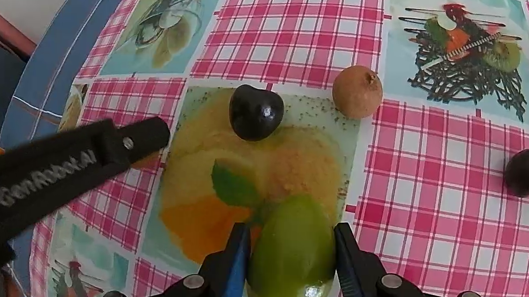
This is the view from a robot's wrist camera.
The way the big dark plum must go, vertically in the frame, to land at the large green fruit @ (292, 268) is down.
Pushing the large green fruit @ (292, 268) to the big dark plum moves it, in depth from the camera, farther
